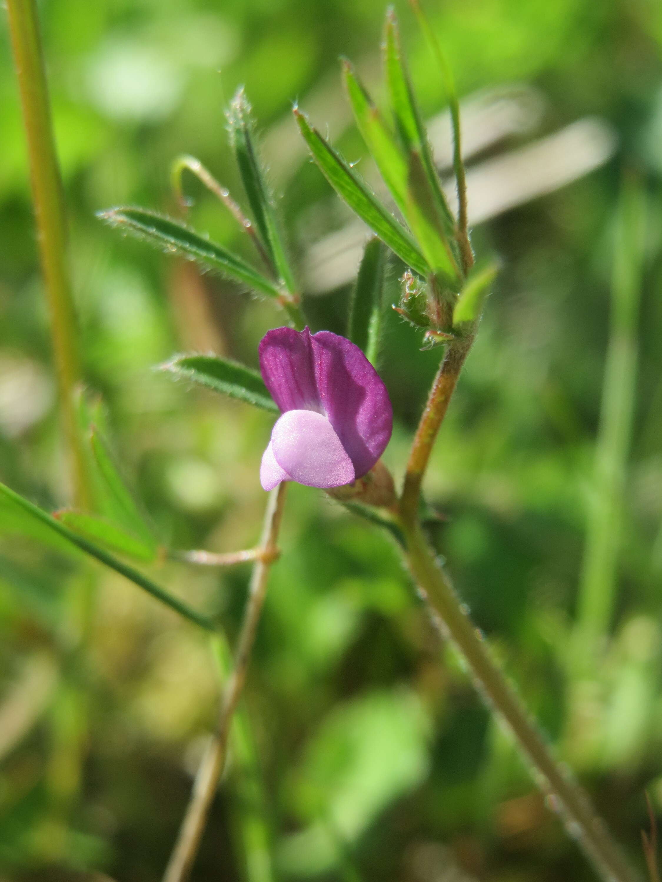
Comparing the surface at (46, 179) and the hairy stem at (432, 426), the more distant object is the surface at (46, 179).
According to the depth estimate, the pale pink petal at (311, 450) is 82 mm from the camera.
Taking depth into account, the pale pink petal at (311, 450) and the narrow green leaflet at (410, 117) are 21 mm apart.
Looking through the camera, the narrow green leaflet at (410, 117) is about 81 mm away.
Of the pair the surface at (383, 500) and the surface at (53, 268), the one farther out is the surface at (53, 268).
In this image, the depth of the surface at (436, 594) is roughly 95 mm.
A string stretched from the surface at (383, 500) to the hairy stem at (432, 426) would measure 6 mm.
